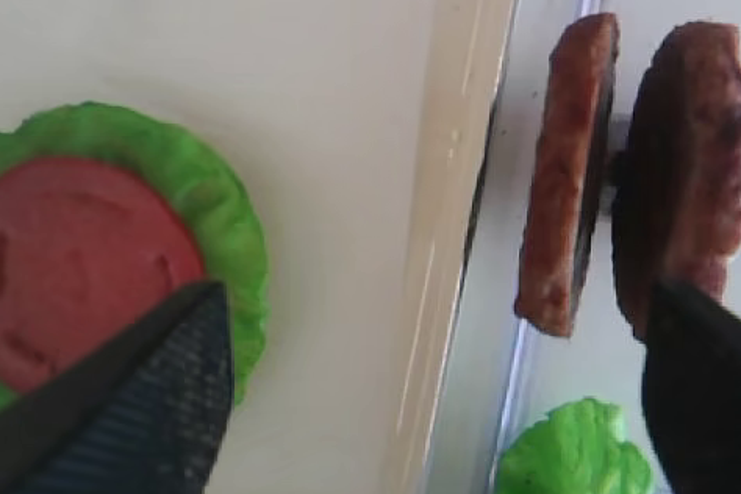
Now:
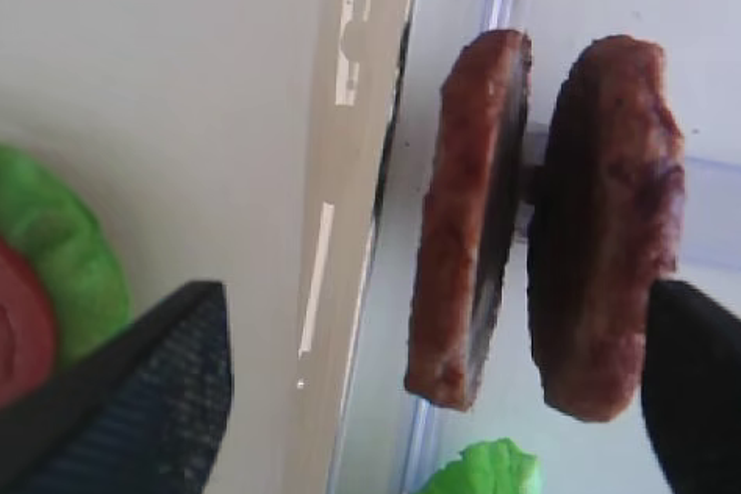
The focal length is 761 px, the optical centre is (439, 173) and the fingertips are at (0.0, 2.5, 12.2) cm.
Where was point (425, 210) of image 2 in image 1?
[538, 156]
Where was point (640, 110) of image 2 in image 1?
[719, 68]
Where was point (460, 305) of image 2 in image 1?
[568, 228]
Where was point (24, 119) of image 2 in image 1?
[186, 108]
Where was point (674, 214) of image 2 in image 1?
out of view
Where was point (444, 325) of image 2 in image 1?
[554, 247]
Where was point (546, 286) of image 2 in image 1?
[631, 243]
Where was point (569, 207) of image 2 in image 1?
[655, 164]
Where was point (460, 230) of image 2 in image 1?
[568, 165]
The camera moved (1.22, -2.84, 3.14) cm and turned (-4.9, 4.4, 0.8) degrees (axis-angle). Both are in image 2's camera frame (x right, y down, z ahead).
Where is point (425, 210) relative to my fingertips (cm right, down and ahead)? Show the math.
Same point in image 1: (538, 156)
Lens distortion: small
Corrected for the turn = (538, 156) rotated by (4.9, -4.4, -0.8) degrees = (479, 90)
Disparity in y = 90 - 210 = -120 px
Pixels from centre = 90 - 173 = -83 px
Depth = (focal length * move down - pixels from centre * move ahead) / disparity = (761 * (-2.84) - (-83) * 3.14) / (-120) = (-2161.24 - (-260.62)) / (-120) = -1900.62 / (-120) = 15.8 cm
Right of the camera = (x - centre x) * depth / focal length = (425 - 439) * 15.8 / 761 = -0.3 cm
Down from the camera = (y - centre y) * depth / focal length = (210 - 173) * 15.8 / 761 = 0.8 cm
Offset = (right, down, depth) - fingertips = (-0.3, 0.8, 15.8) - (0.0, 2.5, 12.2) = (-0.3, -1.7, 3.6) cm
Between the fingers? no
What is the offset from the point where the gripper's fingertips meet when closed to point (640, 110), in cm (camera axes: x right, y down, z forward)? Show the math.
Same point in image 1: (719, 68)
Lens distortion: small
Corrected for the turn = (719, 68) rotated by (4.9, -4.4, -0.8) degrees = (656, 1)
Disparity in y = 1 - 110 = -109 px
Pixels from centre = 1 - 173 = -172 px
Depth = (focal length * move down - pixels from centre * move ahead) / disparity = (761 * (-2.84) - (-172) * 3.14) / (-109) = (-2161.24 - (-540.08)) / (-109) = -1621.16 / (-109) = 14.9 cm
Right of the camera = (x - centre x) * depth / focal length = (640 - 439) * 14.9 / 761 = 3.9 cm
Down from the camera = (y - centre y) * depth / focal length = (110 - 173) * 14.9 / 761 = -1.2 cm
Offset = (right, down, depth) - fingertips = (3.9, -1.2, 14.9) - (0.0, 2.5, 12.2) = (3.9, -3.7, 2.7) cm
Between the fingers? no
